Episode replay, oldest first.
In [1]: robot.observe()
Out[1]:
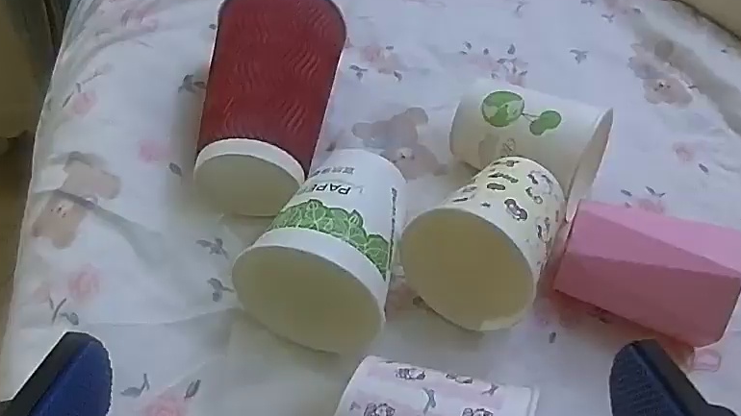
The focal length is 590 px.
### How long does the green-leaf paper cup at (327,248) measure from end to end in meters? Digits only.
0.096

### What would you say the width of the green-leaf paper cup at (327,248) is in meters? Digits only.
0.062

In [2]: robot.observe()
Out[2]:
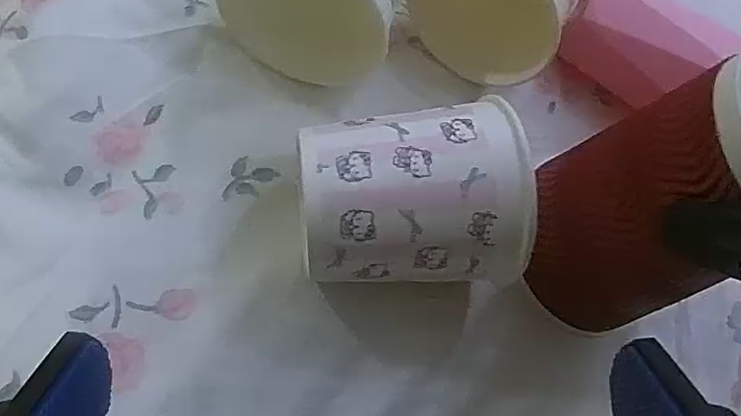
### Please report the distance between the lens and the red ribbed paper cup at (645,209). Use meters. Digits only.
0.176

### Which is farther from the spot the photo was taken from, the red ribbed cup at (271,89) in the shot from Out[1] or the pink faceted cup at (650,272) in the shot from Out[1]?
red ribbed cup

